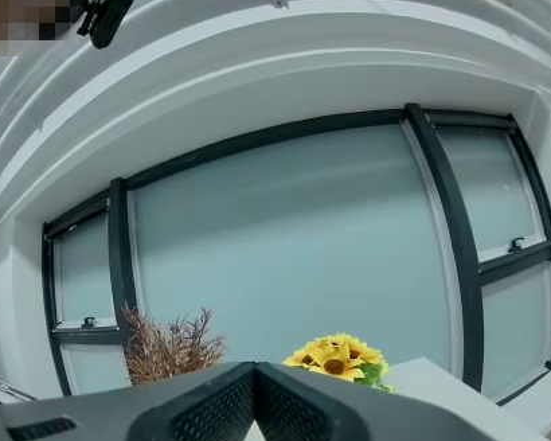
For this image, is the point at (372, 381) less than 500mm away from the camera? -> yes
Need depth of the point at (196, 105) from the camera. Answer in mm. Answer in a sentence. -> From where the picture was taken, the point at (196, 105) is about 763mm away.
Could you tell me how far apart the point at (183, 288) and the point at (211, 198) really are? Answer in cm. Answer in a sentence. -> The point at (183, 288) and the point at (211, 198) are 47cm apart.
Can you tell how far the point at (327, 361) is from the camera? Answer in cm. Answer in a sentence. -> The point at (327, 361) appears at a camera distance of 28cm.
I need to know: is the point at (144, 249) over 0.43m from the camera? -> yes
